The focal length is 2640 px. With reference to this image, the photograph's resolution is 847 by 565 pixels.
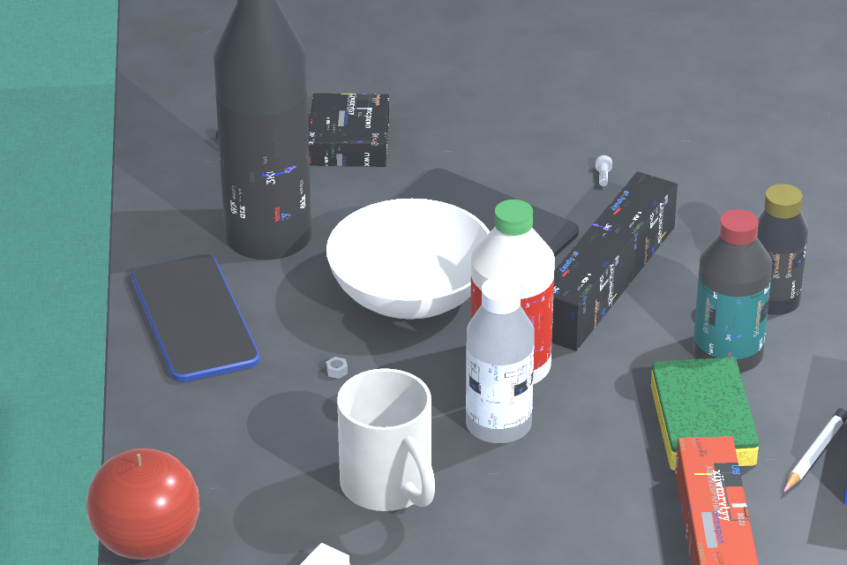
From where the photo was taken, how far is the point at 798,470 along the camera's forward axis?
6.710ft

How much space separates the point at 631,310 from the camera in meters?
2.22

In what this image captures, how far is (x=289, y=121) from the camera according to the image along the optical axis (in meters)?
2.20

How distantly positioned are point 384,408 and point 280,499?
10.7 centimetres

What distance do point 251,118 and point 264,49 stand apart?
2.49 inches

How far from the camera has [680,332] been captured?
2195 mm

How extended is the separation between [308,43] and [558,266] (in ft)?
1.55

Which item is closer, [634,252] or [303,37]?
[634,252]

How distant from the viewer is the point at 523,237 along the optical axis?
6.796ft

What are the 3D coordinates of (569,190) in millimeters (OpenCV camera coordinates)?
(130, -82, 2353)

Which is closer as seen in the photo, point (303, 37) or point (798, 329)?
point (798, 329)

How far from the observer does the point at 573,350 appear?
2175mm

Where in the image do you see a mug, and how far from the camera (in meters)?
[386,440], 1.981 meters

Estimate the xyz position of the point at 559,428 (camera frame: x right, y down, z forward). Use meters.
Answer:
(0.108, 0.116, 2.100)

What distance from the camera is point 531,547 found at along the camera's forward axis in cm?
199.3

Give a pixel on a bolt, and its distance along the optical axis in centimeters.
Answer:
(603, 169), 235.8 centimeters

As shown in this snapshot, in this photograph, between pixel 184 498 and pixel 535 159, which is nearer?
pixel 184 498

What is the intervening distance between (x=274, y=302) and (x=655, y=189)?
342 mm

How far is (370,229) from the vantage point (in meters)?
2.26
